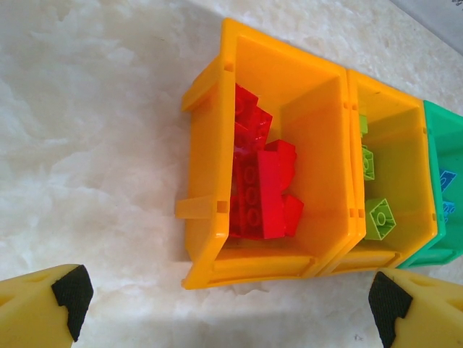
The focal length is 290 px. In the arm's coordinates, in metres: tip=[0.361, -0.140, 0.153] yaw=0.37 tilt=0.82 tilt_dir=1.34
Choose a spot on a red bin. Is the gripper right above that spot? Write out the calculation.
Red bin: at (210, 181)
Going straight down, the gripper lands at: (131, 252)
Gap right in the picture ≈ 0.030 m
Gap up in the picture ≈ 0.046 m
Picture right, in the arm's axes = (cos(yaw), sin(yaw)) = (cos(0.37), sin(0.37)) = (0.932, 0.362)
Picture up, in the arm's axes = (-sin(yaw), cos(yaw)) = (-0.362, 0.932)
Move = gap right · picture right + gap up · picture up = 0.030 · (0.932, 0.362) + 0.046 · (-0.362, 0.932) = (0.011, 0.054) m
Target = tip + move = (0.361, -0.140) + (0.011, 0.054) = (0.372, -0.086) m
Distance to move = √(0.011² + 0.054²) = 0.055 m
Lined up (within 0.02 m)? 0.055 ≥ 0.02, so no
